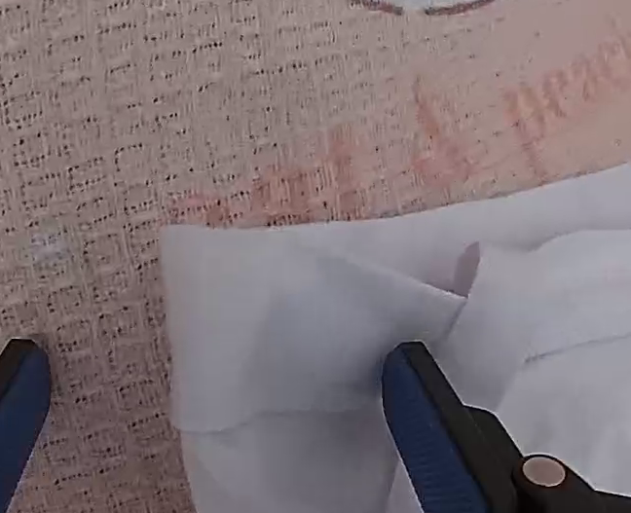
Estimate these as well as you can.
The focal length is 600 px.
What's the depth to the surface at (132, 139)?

approximately 0.105 metres

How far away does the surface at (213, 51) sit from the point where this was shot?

approximately 0.109 metres

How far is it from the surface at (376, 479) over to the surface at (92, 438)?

approximately 0.065 metres

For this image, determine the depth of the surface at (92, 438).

approximately 0.113 metres

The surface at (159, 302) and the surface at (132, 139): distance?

approximately 0.033 metres

